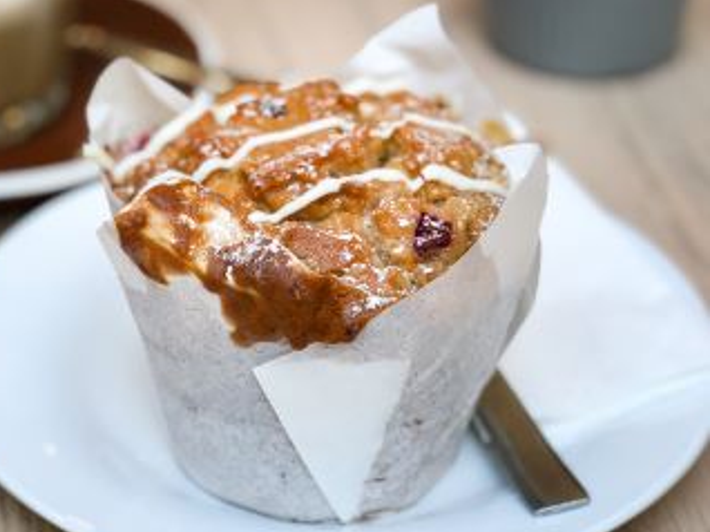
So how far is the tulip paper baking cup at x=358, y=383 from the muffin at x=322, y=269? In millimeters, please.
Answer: 23 millimeters
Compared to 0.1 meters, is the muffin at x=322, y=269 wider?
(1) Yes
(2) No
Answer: (2) No
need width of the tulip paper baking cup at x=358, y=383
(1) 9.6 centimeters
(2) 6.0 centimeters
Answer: (1) 9.6 centimeters
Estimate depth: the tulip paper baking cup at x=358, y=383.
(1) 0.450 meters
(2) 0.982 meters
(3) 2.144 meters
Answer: (1) 0.450 meters
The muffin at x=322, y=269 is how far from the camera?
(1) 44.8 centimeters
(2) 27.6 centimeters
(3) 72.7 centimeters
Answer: (1) 44.8 centimeters
